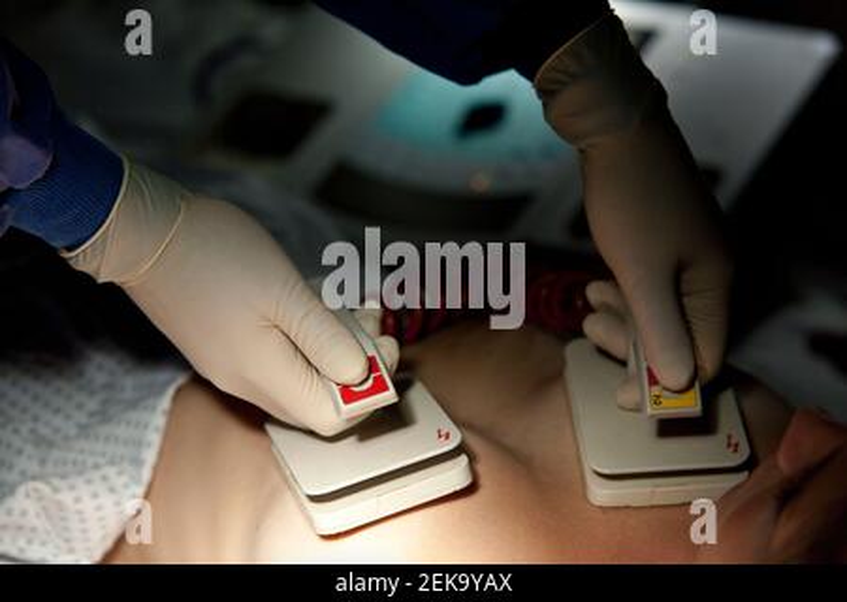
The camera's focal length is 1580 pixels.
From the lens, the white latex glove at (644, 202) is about 87.0 cm away.
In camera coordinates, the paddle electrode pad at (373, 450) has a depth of 82.1 cm.
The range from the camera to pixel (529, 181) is 114.6 cm.
